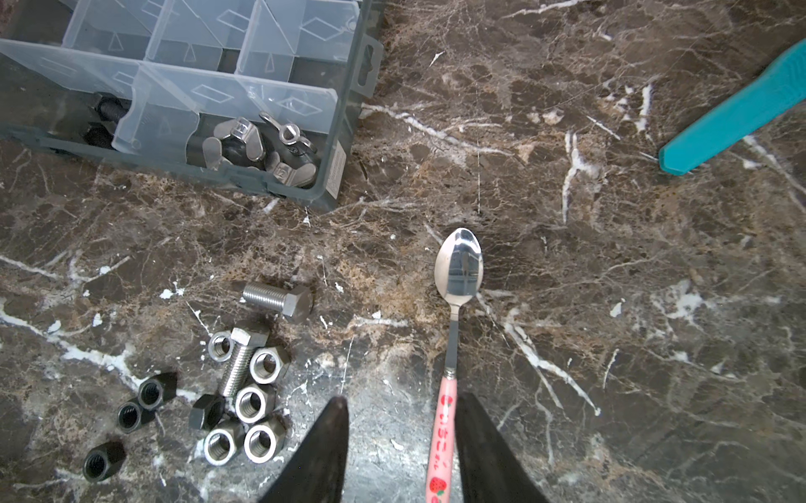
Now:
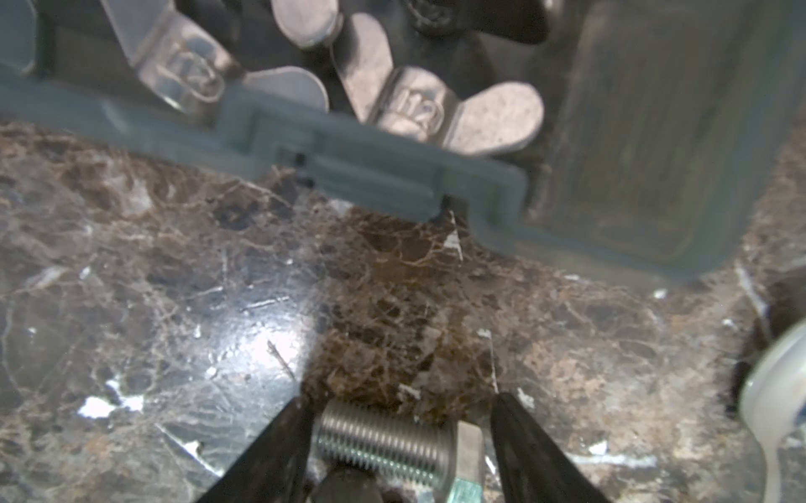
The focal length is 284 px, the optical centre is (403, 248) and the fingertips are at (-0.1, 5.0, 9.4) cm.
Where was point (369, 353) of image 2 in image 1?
[273, 267]
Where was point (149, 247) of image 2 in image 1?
[200, 228]
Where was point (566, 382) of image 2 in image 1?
[357, 279]
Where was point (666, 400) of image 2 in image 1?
[406, 288]
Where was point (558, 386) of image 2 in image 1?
[353, 281]
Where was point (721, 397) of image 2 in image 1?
[433, 286]
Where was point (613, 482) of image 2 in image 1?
[387, 335]
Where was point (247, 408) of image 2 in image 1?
[222, 293]
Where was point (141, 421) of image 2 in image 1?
[181, 300]
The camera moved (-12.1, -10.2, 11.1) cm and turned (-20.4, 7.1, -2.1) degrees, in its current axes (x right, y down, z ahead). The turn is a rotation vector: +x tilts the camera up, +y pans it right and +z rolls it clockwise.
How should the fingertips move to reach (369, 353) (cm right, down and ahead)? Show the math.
Same point in image 1: (273, 267)
Lens distortion: small
Without the rotation = (273, 267) rotated by (20.4, -7.1, 2.1) degrees = (221, 155)
Disparity in y = 155 - 353 = -198 px
Pixels from centre = 155 - 248 = -93 px
Depth = (focal length · move down - pixels from centre · move ahead) / disparity = (284 · (-10.2) - (-93) · 11.1) / (-198) = (-2896.8 - (-1032.3)) / (-198) = -1864.5 / (-198) = 9.4 cm
Right of the camera ≈ -1.1 cm
Down from the camera ≈ 3.3 cm
From the fingertips = (right, down, depth) - fingertips = (-1.1, 3.3, 9.4) - (-0.1, 5.0, 9.4) = (-1.0, -1.7, 0.0) cm
Would the fingertips close on that exact spot? maybe
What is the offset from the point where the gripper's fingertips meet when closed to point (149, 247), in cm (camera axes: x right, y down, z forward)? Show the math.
Same point in image 1: (200, 228)
Lens distortion: small
Without the rotation = (200, 228) rotated by (20.4, -7.1, 2.1) degrees = (117, 100)
Disparity in y = 100 - 247 = -147 px
Pixels from centre = 100 - 248 = -148 px
Depth = (focal length · move down - pixels from centre · move ahead) / disparity = (284 · (-10.2) - (-148) · 11.1) / (-147) = (-2896.8 - (-1642.8)) / (-147) = -1254 / (-147) = 8.5 cm
Right of the camera = (x - centre x) · depth / focal length = (149 - 403) · 8.5 / 284 = -7.6 cm
Down from the camera = (y - centre y) · depth / focal length = (247 - 248) · 8.5 / 284 = 0.0 cm
From the fingertips = (right, down, depth) - fingertips = (-7.6, 0.0, 8.5) - (-0.1, 5.0, 9.4) = (-7.5, -5.0, -0.9) cm
Would the fingertips close on that exact spot? no
